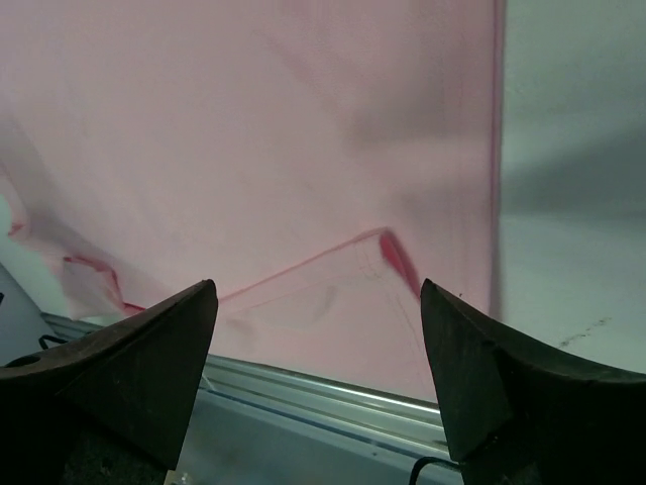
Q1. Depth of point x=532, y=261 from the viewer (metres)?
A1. I'd say 0.17 m.

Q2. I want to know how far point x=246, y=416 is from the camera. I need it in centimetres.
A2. That's 47 cm.

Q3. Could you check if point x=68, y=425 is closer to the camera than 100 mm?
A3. Yes

